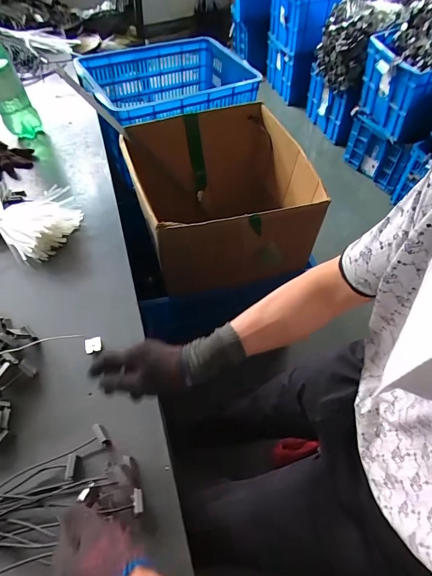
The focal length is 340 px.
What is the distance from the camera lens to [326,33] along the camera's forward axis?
1.970 metres

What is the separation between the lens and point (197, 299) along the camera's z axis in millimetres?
1129

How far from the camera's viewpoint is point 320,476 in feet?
1.880

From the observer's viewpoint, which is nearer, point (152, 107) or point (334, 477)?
point (334, 477)

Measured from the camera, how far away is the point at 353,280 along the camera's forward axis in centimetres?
43.6

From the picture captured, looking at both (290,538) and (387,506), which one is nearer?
(387,506)

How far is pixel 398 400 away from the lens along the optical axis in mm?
438

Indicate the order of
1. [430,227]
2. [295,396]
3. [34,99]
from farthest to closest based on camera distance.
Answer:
[34,99] → [295,396] → [430,227]

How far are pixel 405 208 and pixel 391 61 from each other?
5.855ft

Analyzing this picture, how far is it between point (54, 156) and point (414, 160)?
168.7 centimetres

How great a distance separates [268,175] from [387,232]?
88.9 centimetres

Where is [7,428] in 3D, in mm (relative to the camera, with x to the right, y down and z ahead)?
(-358, 243, 588)

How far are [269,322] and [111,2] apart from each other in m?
2.406

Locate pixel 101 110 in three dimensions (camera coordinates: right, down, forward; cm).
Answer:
(-35.8, -55.8, 107.4)

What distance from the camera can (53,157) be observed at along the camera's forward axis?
3.546ft

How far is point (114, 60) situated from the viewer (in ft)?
4.940

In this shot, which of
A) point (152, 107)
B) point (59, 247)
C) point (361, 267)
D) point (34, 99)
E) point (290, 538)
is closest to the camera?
point (361, 267)

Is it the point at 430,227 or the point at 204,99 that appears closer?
the point at 430,227

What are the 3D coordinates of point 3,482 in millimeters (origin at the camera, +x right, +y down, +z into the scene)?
(-334, 306, 538)

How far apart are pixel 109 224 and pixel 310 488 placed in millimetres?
740

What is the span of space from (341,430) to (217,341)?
0.885 ft

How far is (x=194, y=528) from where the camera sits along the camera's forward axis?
56.0 cm

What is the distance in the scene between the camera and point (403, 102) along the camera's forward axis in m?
1.705
